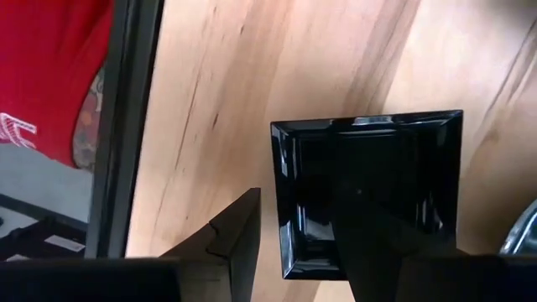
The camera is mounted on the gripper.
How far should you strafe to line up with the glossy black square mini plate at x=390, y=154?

Right by 32 millimeters.

